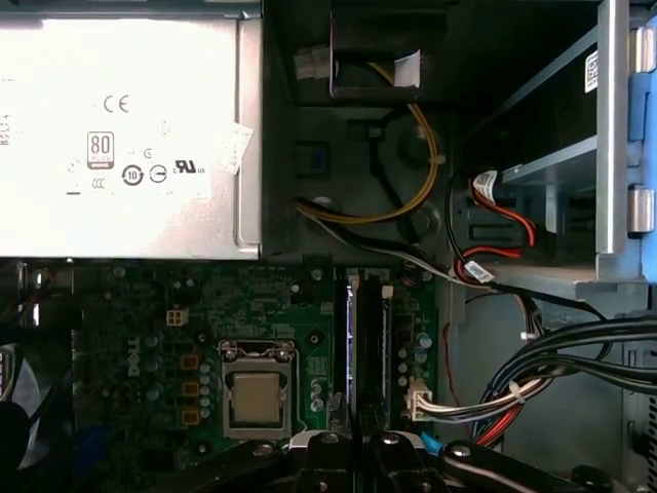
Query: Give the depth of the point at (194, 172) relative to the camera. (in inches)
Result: 5.0 inches
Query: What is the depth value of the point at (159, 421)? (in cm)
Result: 27.2 centimetres
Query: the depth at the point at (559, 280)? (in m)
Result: 0.145 metres
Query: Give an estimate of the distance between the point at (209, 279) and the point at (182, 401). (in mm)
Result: 83 millimetres
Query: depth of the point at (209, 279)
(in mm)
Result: 271 millimetres
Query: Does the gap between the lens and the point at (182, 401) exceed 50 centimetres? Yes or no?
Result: no
